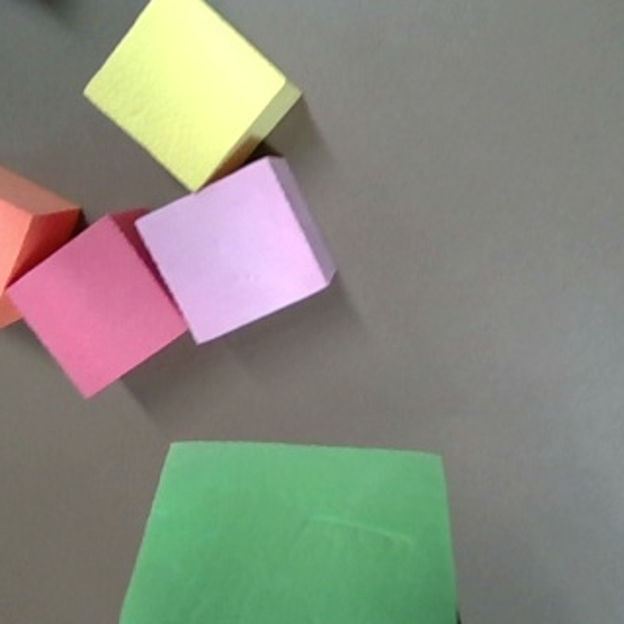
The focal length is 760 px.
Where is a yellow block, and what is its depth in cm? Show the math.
Pixel: (190, 80)
Endpoints: (139, 143), (238, 33)
Size in pixels = sqrt((238 - 139)^2 + (143 - 33)^2) = 148 px
Actual size: about 5.9 cm
Depth = focal length * actual size / size in pixels = 760 * 5.9 / 148 = 30.3 cm
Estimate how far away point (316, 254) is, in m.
0.331
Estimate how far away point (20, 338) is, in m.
0.396
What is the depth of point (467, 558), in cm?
41.8
